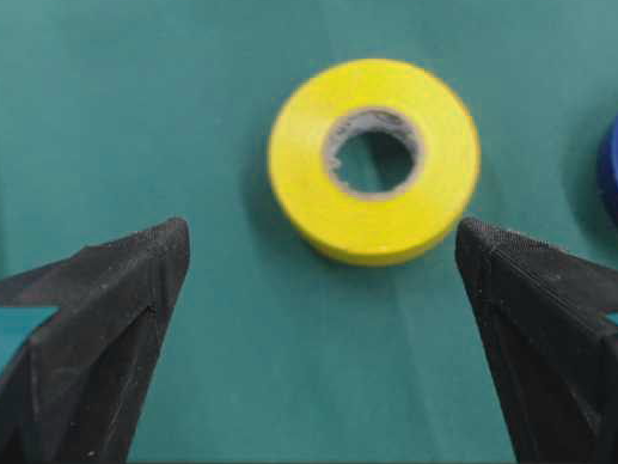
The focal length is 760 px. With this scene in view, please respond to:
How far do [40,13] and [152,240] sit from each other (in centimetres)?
21.4

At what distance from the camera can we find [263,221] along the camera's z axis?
28.5cm

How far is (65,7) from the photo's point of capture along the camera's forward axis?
317mm

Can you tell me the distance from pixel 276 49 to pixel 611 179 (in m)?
0.137

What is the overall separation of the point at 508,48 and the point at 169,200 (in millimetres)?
146

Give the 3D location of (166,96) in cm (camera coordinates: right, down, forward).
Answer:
(-5.7, -5.4, 30.2)

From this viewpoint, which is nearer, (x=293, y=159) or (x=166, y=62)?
(x=293, y=159)

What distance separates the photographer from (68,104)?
0.996ft

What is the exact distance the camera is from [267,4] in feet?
1.023

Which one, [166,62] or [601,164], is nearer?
[601,164]

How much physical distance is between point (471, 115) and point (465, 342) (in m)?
0.087

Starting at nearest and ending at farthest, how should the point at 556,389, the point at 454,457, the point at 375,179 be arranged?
the point at 556,389 < the point at 454,457 < the point at 375,179

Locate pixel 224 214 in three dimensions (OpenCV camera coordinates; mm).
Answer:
(-32, -7, 286)

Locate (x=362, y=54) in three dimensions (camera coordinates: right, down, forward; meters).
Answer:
(0.021, -0.071, 0.302)

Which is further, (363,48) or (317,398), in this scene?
(363,48)

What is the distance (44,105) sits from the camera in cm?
30.4

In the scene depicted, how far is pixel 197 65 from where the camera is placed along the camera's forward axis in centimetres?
30.5

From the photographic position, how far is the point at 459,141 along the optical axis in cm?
26.8

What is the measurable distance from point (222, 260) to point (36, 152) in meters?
0.088

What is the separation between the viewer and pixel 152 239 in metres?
0.145

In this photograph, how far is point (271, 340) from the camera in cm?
27.2

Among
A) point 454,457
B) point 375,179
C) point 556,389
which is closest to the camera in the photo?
point 556,389

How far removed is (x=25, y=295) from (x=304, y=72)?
0.680 feet
